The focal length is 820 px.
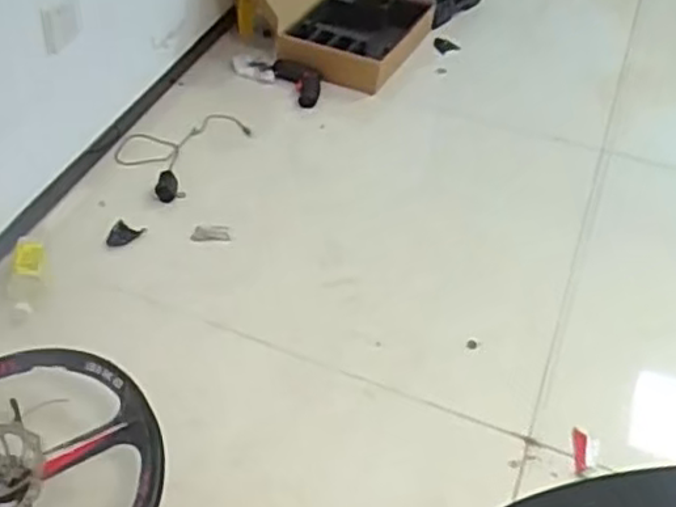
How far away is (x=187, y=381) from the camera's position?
123.6 centimetres

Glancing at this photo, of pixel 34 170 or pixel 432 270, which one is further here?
pixel 34 170

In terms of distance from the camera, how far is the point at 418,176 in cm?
169.6

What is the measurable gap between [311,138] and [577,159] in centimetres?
52.8

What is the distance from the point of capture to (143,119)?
172.4 centimetres

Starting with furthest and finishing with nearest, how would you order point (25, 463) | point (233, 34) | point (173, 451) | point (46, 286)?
1. point (233, 34)
2. point (46, 286)
3. point (173, 451)
4. point (25, 463)

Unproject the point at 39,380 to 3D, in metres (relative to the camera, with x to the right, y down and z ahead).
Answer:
(-0.438, 0.188, 1.151)

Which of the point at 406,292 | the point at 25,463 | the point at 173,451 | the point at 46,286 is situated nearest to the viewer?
the point at 25,463

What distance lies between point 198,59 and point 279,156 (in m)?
0.437

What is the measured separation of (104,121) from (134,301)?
45.2 cm

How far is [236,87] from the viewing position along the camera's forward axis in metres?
1.895

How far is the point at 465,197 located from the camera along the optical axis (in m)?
1.643

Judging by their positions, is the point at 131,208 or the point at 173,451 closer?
the point at 173,451

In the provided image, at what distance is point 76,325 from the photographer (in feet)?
4.350

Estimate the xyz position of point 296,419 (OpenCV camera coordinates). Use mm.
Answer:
(-61, 239, 1179)

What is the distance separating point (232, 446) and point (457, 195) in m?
0.754

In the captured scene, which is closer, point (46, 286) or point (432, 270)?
point (46, 286)

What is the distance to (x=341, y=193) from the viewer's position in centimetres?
165.0

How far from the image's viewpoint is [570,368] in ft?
4.578

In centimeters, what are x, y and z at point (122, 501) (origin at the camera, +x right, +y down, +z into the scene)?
(-29.8, 34.4, 109.8)

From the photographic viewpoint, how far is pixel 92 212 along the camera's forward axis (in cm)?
150.4

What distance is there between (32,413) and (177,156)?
706mm

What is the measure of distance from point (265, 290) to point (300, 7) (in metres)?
1.251
